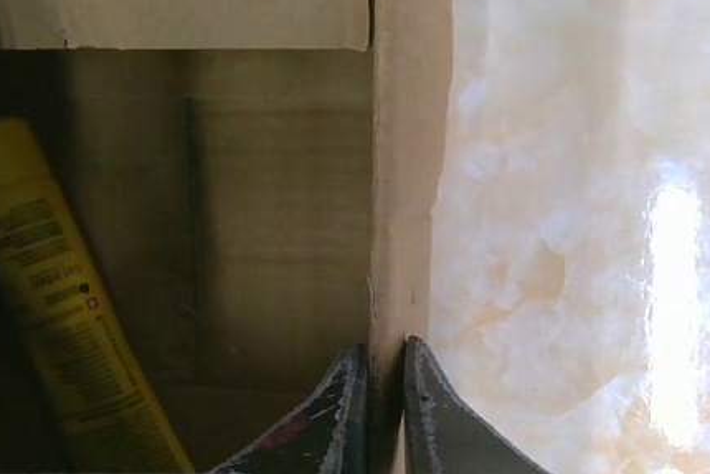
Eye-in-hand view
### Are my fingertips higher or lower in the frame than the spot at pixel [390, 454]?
higher

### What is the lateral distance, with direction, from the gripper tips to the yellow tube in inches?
left: 3.3

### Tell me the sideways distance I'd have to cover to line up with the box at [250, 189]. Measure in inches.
left: 1.9

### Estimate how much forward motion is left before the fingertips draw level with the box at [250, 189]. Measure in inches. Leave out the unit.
3.3

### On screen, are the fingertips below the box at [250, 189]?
yes

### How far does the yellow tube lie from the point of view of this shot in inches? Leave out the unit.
7.6

